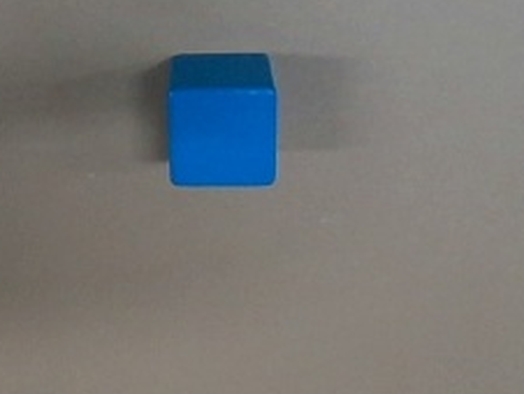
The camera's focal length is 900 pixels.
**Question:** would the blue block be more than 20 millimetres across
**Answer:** yes

